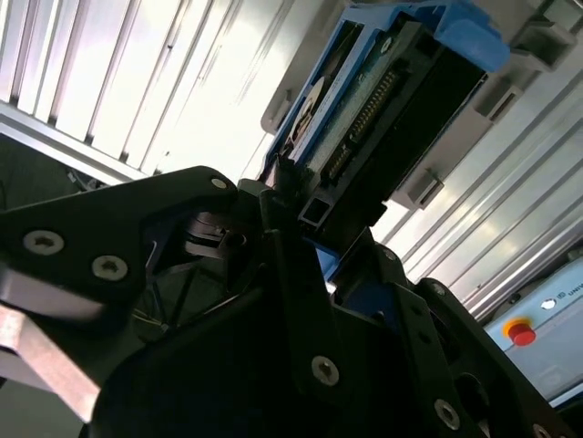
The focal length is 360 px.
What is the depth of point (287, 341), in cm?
6.7
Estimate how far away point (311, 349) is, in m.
0.068
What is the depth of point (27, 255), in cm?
6.2
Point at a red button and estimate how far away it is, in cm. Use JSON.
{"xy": [521, 333], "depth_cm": 45.3}
